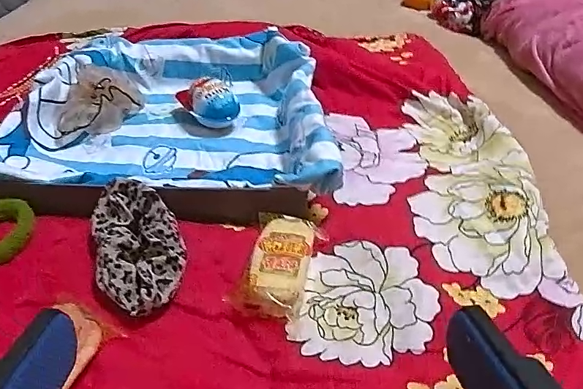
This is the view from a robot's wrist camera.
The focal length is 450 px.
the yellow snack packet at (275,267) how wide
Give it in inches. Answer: 1.6in
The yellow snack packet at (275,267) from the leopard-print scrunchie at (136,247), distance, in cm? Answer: 10.0cm
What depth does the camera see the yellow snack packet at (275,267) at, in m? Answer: 0.299m
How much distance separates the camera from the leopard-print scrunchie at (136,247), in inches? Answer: 12.2in
